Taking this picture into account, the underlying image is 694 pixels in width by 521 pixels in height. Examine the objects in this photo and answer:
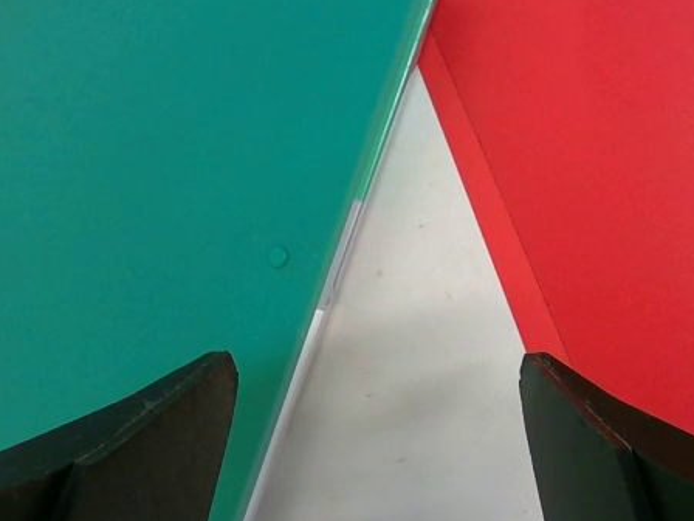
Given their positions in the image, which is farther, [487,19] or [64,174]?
[64,174]

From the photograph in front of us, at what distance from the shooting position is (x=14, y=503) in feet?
0.222

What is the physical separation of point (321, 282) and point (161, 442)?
0.391 feet

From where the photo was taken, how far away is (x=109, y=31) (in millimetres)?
262

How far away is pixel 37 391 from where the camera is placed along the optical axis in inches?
10.33

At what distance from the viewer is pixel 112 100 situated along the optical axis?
0.259 meters

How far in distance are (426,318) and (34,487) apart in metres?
0.169

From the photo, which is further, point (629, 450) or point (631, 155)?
point (631, 155)

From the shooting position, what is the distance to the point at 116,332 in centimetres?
25.2

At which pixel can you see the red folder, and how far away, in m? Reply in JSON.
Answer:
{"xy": [674, 151], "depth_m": 0.198}

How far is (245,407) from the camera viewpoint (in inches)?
9.01

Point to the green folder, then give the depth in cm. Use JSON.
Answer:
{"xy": [133, 200], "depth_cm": 25.2}

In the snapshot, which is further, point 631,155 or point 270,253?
point 270,253

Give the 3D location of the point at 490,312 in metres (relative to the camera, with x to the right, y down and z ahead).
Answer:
(0.053, 0.019, 0.219)

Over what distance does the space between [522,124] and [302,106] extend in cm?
8.1

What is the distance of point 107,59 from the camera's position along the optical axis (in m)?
0.261

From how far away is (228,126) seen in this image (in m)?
0.239

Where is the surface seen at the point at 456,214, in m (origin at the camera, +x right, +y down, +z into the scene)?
(0.041, -0.017, 0.226)

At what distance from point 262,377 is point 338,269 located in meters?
0.050
